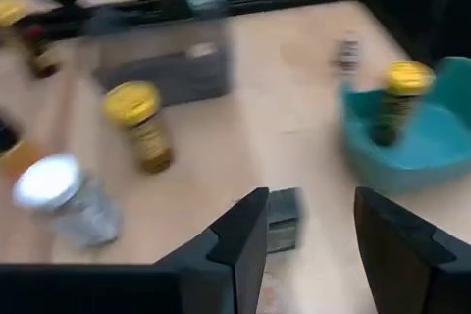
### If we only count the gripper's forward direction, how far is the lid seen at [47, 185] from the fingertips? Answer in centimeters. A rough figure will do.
13 cm ahead.

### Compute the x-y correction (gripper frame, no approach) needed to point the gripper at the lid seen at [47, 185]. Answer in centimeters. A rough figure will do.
It's 20 cm left and 7 cm down.

